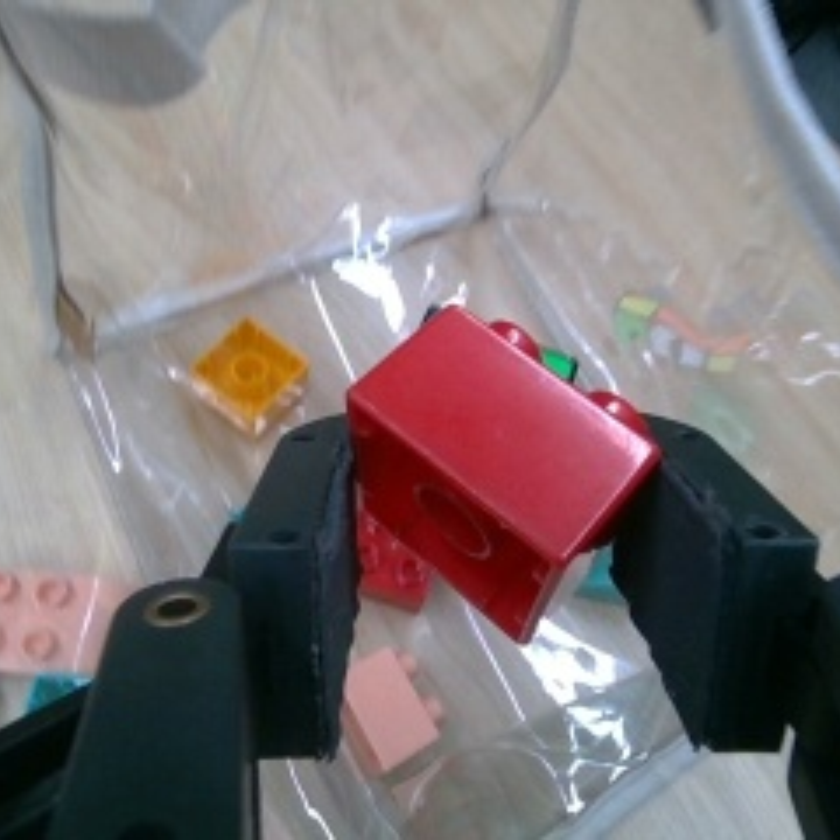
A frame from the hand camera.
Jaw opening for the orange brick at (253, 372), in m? 0.035 meters.
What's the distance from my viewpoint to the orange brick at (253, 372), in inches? 11.1 inches.
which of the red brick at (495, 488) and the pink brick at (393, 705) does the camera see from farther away The pink brick.
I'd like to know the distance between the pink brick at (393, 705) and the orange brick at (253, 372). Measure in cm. 12.9 centimeters.
